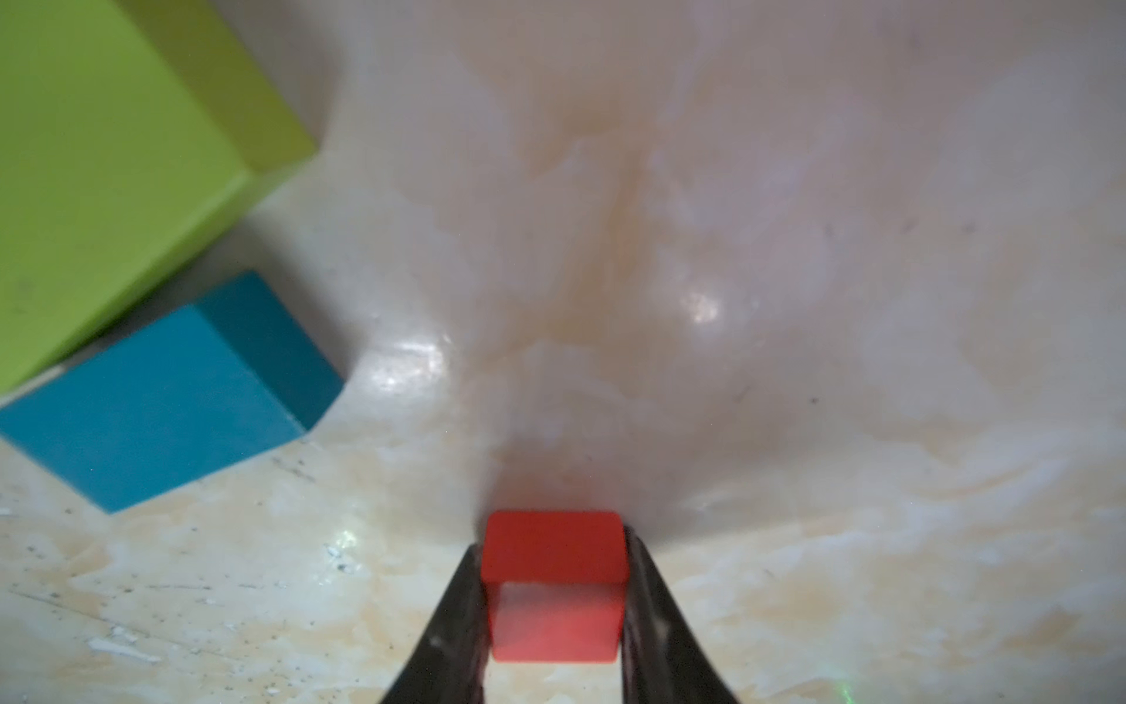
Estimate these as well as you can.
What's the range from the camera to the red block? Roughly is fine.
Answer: ~8 cm.
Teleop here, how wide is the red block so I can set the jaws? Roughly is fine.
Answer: ~3 cm.
